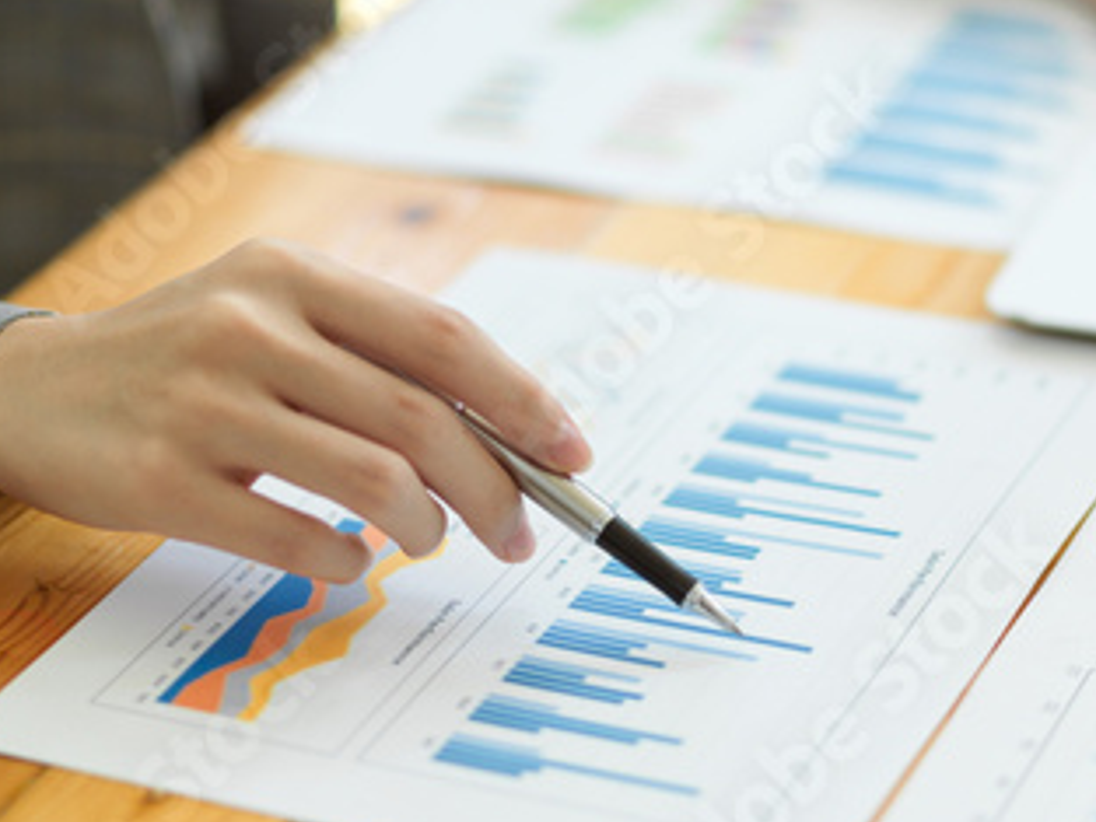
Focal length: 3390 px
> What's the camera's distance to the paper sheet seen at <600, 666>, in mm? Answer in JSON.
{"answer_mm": 864}
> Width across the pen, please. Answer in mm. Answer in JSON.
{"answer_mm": 10}
